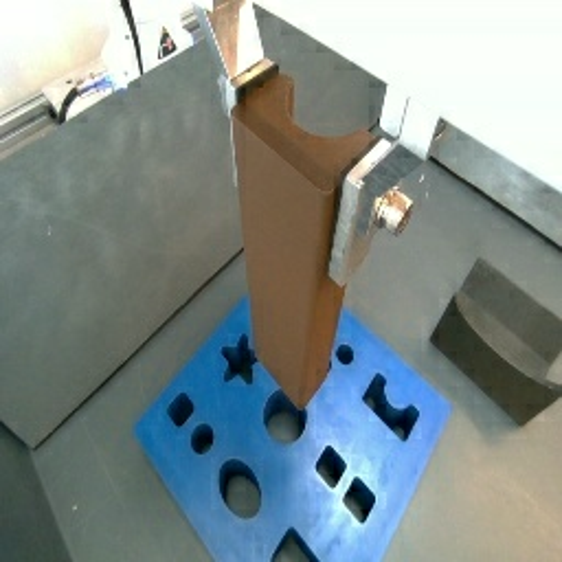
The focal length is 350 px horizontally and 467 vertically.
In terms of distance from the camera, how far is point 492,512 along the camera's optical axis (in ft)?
1.141

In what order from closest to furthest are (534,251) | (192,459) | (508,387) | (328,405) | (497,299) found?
(192,459)
(328,405)
(508,387)
(497,299)
(534,251)

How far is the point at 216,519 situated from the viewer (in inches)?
11.96

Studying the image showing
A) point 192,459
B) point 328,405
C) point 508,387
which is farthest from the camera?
point 508,387

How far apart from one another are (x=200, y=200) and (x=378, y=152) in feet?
1.233

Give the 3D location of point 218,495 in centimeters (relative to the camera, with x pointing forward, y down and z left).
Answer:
(31.3, 14.5, 5.1)

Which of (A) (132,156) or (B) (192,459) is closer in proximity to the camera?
(B) (192,459)

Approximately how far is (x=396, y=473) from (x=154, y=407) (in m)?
0.242

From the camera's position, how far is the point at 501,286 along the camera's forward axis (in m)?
0.434

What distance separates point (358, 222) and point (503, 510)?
364 mm

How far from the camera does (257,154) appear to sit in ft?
0.422

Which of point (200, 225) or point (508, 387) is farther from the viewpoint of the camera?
point (200, 225)

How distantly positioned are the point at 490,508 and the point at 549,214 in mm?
345

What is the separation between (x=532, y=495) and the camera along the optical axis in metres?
0.355

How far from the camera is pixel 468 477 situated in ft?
1.192

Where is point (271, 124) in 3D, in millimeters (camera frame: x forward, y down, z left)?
(127, -44, 1)

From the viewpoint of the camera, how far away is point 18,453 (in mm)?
364

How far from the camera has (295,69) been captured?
513 mm

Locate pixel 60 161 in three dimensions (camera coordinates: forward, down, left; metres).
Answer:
(0.352, -0.095, 0.221)

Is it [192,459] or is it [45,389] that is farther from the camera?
[45,389]

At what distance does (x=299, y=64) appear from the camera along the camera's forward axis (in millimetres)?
517

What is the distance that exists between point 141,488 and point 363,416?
239 millimetres

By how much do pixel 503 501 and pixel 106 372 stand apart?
45.1 centimetres
